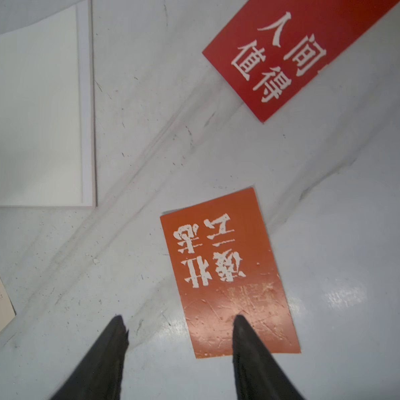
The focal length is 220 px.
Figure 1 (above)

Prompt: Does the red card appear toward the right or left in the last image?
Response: right

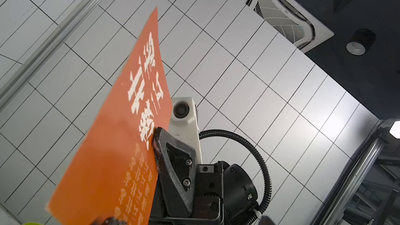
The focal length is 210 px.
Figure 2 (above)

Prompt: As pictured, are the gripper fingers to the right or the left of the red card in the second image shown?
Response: right

